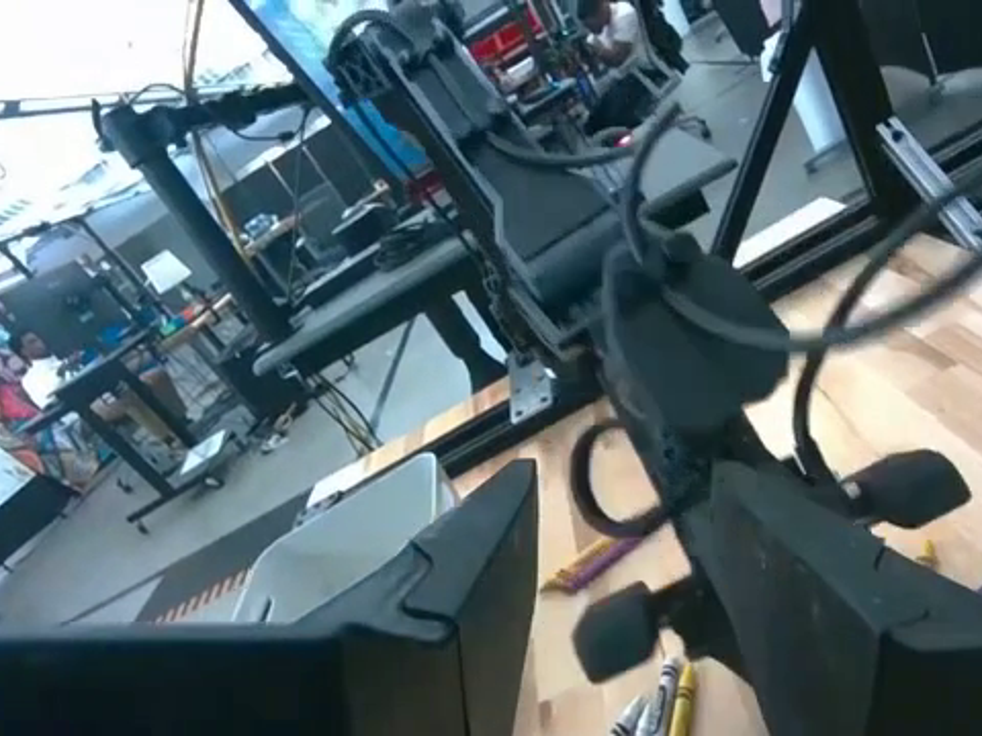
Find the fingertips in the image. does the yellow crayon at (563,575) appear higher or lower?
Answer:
The yellow crayon at (563,575) is lower in the image.
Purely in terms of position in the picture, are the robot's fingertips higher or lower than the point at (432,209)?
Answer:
The robot's fingertips are lower in the picture.
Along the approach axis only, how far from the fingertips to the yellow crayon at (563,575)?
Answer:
Still 309 mm.
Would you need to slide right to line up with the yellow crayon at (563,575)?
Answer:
no
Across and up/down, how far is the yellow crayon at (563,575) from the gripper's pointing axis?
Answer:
Go 13 mm to the left and 249 mm down.
